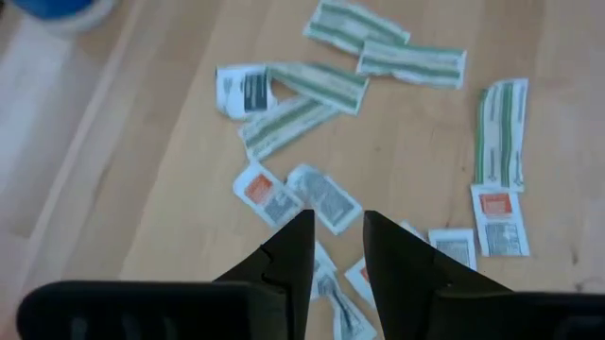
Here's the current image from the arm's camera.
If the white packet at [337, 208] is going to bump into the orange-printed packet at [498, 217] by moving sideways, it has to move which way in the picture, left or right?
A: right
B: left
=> A
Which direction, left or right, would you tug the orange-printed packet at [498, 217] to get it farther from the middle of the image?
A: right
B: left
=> A
